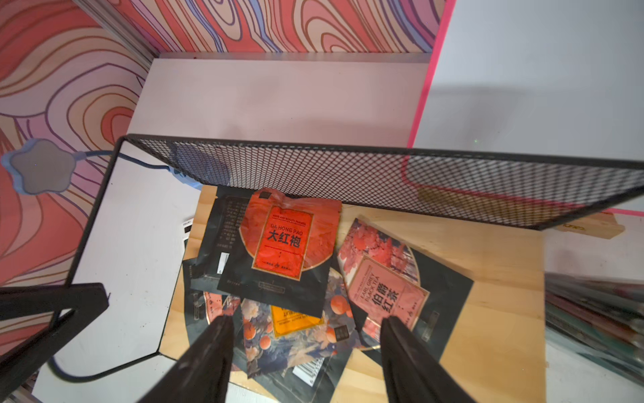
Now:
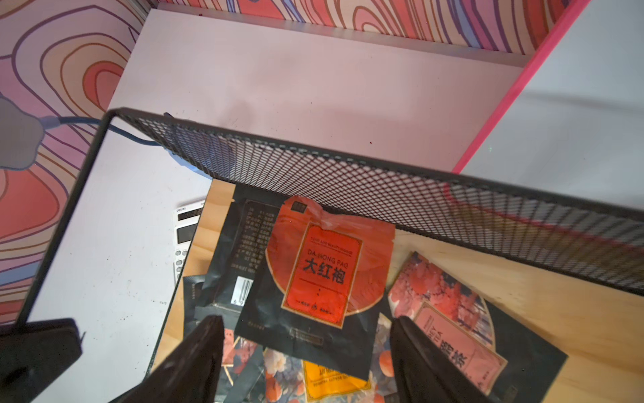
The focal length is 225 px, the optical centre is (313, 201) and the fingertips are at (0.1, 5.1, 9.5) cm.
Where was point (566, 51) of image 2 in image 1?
[452, 46]
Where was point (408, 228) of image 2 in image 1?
[352, 202]
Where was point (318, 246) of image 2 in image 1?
[278, 221]
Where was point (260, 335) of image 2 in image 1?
[237, 289]
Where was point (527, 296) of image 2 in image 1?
[444, 241]
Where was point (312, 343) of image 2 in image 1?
[276, 292]
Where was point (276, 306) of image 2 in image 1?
[248, 267]
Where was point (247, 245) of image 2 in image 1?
[227, 229]
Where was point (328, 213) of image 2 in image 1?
[289, 198]
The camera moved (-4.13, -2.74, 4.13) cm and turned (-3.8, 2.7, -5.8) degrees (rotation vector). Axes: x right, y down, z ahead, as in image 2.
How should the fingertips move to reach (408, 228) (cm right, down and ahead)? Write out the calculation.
Match in image 1: (352, 202)
Lens distortion: small
Corrected for the turn = (352, 202) rotated by (3.8, -2.7, 5.8) degrees = (342, 191)
Disparity in x = 342 - 408 = -66 px
Pixels from centre = 342 - 313 = 29 px
Depth = (focal length * move right - pixels from centre * move ahead) / disparity = (225 * (-4.13) - 29 * 4.13) / (-66) = (-929.25 - 119.77) / (-66) = -1049.02 / (-66) = 15.9 cm
Right of the camera = (x - centre x) * depth / focal length = (408 - 313) * 15.9 / 225 = 6.7 cm
Down from the camera = (y - centre y) * depth / focal length = (228 - 201) * 15.9 / 225 = 1.9 cm
From the fingertips = (right, down, depth) - fingertips = (6.7, 1.9, 15.9) - (0.1, 5.1, 9.5) = (6.6, -3.2, 6.4) cm
Between the fingers? no
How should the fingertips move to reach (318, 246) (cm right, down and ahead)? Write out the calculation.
Match in image 1: (278, 221)
Lens distortion: small
Corrected for the turn = (278, 221) rotated by (3.8, -2.7, 5.8) degrees = (266, 202)
Disparity in x = 266 - 318 = -52 px
Pixels from centre = 266 - 313 = -47 px
Depth = (focal length * move right - pixels from centre * move ahead) / disparity = (225 * (-4.13) - (-47) * 4.13) / (-52) = (-929.25 - (-194.11)) / (-52) = -735.14 / (-52) = 14.1 cm
Right of the camera ≈ 0.3 cm
Down from the camera ≈ 2.6 cm
From the fingertips = (right, down, depth) - fingertips = (0.3, 2.6, 14.1) - (0.1, 5.1, 9.5) = (0.2, -2.5, 4.6) cm
Between the fingers? no
